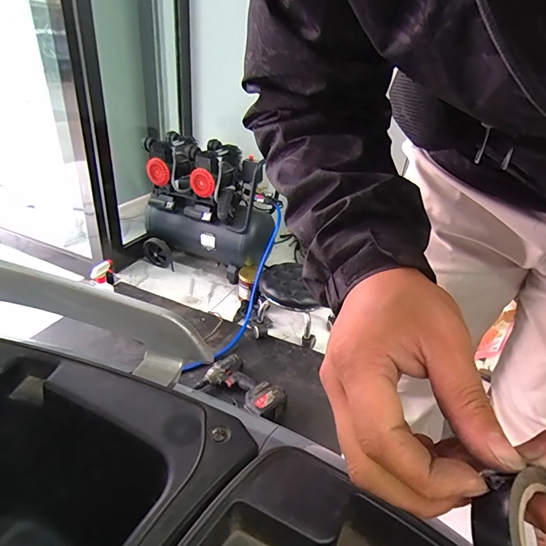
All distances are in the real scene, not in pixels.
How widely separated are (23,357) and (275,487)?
0.203m

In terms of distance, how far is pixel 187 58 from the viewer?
1.753 metres

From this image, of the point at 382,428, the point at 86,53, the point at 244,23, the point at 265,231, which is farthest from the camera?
the point at 244,23

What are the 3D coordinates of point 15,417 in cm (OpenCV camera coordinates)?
(-19.0, 10.6, 27.9)

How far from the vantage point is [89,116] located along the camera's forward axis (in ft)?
4.439

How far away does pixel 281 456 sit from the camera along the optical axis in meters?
0.239

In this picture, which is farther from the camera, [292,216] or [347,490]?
[292,216]

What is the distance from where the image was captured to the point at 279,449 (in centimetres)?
24.3

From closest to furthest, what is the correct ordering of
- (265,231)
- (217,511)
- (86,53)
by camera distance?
(217,511) → (86,53) → (265,231)

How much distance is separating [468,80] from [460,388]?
7.10 inches

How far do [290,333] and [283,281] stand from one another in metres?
0.221

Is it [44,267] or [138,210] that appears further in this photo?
[138,210]

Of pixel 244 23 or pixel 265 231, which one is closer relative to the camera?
pixel 265 231

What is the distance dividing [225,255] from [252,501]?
1396 mm

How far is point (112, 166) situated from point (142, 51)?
69.3cm

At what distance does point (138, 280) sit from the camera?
1594 millimetres

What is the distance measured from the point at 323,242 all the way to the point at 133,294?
134.2 centimetres

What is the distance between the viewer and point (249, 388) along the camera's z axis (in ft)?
3.596

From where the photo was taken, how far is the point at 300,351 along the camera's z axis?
132.2cm

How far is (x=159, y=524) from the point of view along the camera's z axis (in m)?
0.200

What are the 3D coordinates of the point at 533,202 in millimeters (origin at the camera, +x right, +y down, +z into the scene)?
(279, -75, 406)

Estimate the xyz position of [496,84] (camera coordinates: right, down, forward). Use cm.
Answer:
(13.0, -10.9, 22.0)

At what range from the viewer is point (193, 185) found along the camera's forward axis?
147.1cm
